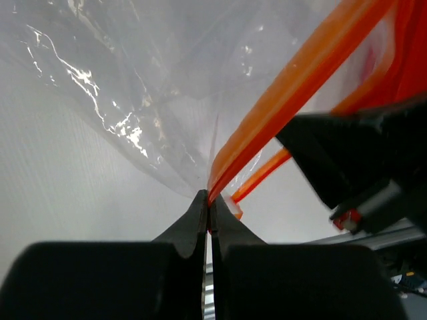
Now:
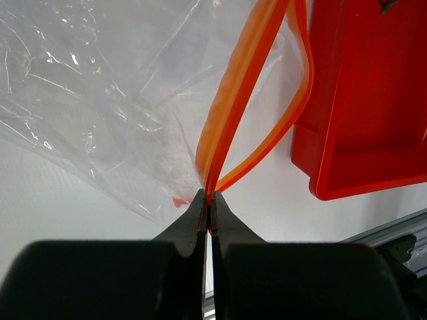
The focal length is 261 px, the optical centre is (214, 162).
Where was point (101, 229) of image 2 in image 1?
[174, 163]
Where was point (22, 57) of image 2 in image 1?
out of view
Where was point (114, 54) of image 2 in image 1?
out of view
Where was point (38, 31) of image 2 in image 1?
out of view
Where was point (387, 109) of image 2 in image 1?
out of view
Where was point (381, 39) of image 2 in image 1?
out of view
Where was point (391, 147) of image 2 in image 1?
out of view
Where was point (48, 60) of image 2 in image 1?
out of view
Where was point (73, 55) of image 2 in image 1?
out of view
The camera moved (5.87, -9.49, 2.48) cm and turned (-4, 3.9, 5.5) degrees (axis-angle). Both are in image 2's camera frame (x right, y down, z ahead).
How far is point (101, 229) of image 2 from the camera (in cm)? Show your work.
Match in image 1: (174, 163)
Lens distortion: small
Without the rotation = (174, 163) rotated by (4, -3.9, -5.5) degrees = (155, 149)
Shift in y = 149 - 229 = -80 px
Pixels from centre = 149 - 162 = -13 px
Depth = (focal length * move down - pixels from centre * move ahead) / shift = (261 * (-9.49) - (-13) * 2.48) / (-80) = (-2476.89 - (-32.24)) / (-80) = -2444.65 / (-80) = 30.6 cm
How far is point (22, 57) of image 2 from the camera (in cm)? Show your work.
Match in image 1: out of view, so can't triangulate
Depth: about 21.8 cm
